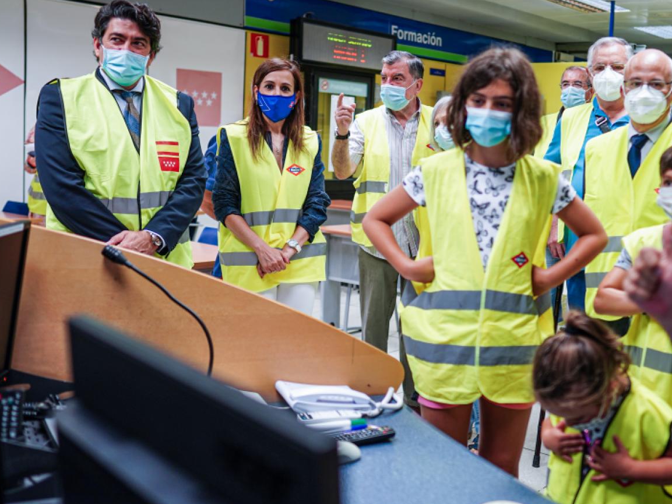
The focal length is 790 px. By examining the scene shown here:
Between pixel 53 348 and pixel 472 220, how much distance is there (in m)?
0.93

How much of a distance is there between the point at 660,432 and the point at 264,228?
6.16 ft

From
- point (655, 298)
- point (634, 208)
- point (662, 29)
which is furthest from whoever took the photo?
point (662, 29)

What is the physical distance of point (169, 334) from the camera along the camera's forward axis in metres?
1.64

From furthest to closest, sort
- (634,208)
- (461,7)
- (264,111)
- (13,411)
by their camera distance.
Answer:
(461,7) > (264,111) > (634,208) > (13,411)

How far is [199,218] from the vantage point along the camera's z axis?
23.1 feet

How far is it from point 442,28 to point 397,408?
834 centimetres

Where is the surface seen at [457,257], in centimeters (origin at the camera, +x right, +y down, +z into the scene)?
(28, 1, 178)

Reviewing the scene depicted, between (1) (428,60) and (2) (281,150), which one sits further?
(1) (428,60)

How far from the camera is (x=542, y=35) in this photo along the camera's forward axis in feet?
35.6

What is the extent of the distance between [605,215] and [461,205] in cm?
85

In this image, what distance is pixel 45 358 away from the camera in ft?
5.21

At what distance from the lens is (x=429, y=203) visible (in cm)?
186

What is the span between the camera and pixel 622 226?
2388 mm

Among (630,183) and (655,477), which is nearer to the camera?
(655,477)

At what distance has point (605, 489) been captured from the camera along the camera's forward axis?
4.85ft

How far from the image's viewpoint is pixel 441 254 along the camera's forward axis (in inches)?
71.2

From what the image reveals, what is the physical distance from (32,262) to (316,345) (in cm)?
59

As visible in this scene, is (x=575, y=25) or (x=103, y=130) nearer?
(x=103, y=130)

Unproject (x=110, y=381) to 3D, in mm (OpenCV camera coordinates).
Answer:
(-182, 105, 654)

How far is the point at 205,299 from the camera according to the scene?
1649 millimetres

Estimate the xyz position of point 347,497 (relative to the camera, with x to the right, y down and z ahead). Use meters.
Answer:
(0.02, 0.38, 1.22)

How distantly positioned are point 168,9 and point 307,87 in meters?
1.57
